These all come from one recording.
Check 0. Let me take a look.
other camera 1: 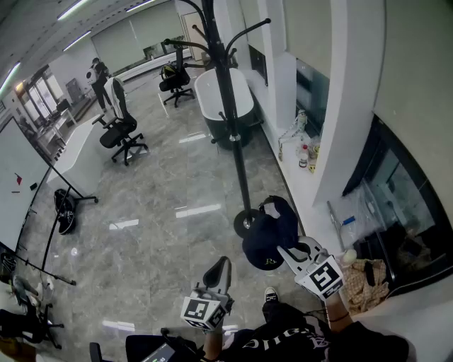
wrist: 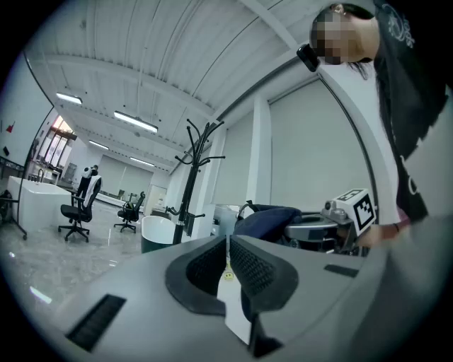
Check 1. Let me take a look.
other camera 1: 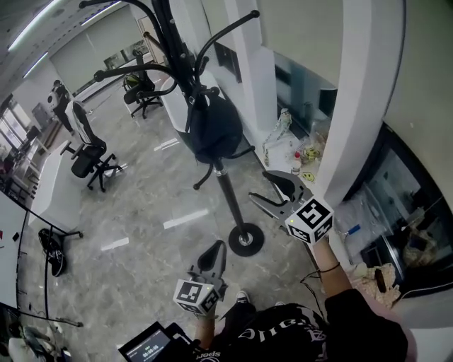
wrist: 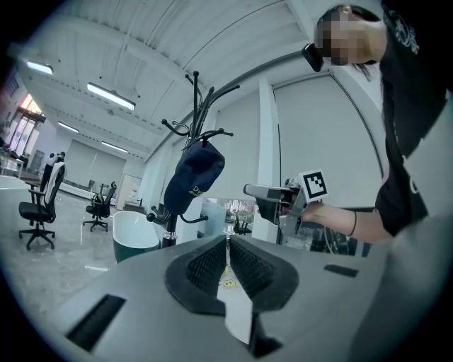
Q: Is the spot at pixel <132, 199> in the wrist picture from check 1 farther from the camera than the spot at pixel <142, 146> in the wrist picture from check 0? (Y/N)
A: N
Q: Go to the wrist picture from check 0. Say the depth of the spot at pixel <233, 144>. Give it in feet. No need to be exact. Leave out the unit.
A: 5
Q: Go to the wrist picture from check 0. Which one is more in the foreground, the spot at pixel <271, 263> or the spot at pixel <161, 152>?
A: spot at pixel <271, 263>
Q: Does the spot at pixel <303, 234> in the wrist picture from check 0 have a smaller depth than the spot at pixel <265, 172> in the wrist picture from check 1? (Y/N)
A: Y
